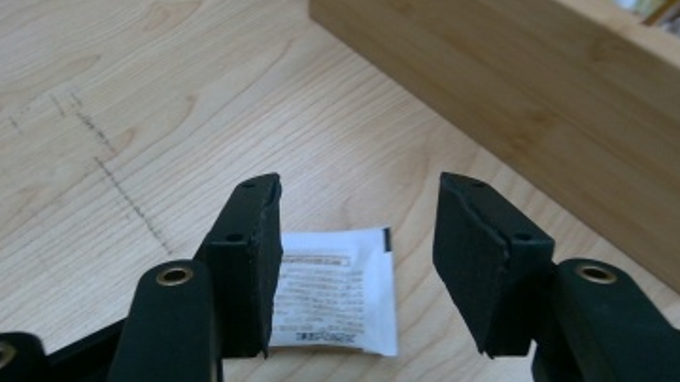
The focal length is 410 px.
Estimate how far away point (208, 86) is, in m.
0.209
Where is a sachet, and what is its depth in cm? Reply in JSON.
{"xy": [337, 294], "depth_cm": 15.3}
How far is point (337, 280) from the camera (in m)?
0.155
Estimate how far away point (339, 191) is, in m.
0.180
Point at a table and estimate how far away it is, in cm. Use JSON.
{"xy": [72, 133], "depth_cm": 19.2}
